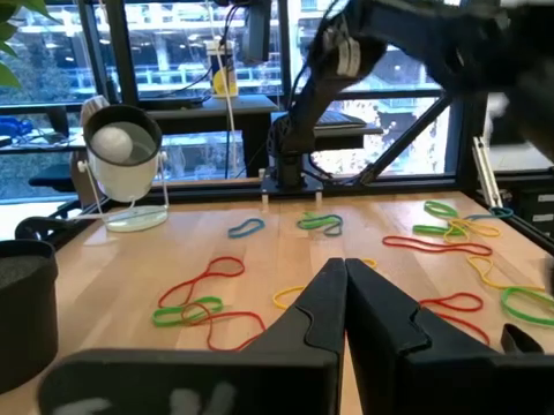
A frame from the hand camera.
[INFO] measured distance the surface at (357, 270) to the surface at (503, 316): 35.9 centimeters
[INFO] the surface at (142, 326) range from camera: 39.9 centimeters
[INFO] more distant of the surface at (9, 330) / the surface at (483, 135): the surface at (483, 135)
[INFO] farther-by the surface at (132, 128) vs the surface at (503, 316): 26.6 centimeters
